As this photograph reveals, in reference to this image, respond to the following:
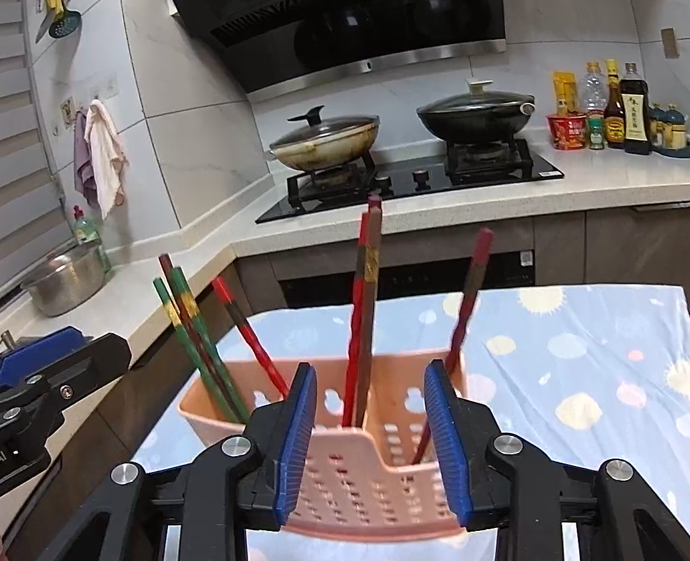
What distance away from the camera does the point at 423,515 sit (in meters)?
0.230

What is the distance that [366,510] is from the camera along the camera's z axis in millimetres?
231

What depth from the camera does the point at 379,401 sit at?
0.837 ft

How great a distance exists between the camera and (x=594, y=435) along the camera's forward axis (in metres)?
0.269

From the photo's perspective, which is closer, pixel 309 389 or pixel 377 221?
pixel 309 389

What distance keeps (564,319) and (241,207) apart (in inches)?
39.41

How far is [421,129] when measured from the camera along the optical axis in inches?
47.21

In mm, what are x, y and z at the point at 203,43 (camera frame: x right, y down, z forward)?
(-468, -756, 987)

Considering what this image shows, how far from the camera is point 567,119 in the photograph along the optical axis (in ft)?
2.984

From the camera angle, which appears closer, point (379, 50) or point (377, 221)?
point (377, 221)

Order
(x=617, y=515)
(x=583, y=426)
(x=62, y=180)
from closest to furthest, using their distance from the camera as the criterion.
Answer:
1. (x=617, y=515)
2. (x=583, y=426)
3. (x=62, y=180)

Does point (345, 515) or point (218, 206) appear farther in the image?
point (218, 206)

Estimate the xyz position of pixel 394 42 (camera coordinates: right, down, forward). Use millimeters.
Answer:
(143, -741, 1012)

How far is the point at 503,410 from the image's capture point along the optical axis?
1.097ft

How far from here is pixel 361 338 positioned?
219 millimetres

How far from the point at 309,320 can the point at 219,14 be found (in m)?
0.908

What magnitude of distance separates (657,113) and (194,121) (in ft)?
4.458

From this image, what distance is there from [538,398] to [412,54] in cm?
109.1

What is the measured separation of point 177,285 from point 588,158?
3.382 ft

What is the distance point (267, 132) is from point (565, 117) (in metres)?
1.031

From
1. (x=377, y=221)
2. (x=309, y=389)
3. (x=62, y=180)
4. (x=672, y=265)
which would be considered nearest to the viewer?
(x=309, y=389)

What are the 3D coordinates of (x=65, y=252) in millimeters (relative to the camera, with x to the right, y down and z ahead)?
(-832, -81, 904)

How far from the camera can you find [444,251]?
0.779 m
